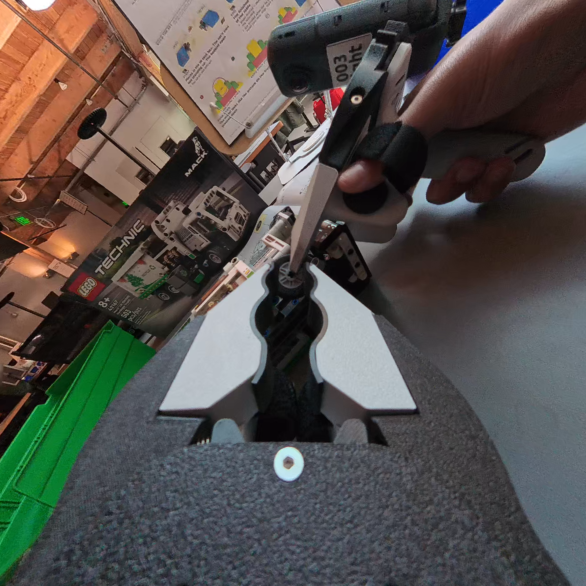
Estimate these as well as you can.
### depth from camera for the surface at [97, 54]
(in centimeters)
453.8cm

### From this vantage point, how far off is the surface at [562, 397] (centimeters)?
10.4cm

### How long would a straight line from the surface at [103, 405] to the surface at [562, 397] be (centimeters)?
46.0cm

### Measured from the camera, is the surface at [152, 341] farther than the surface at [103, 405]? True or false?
true

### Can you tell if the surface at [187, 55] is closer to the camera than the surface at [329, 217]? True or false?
false

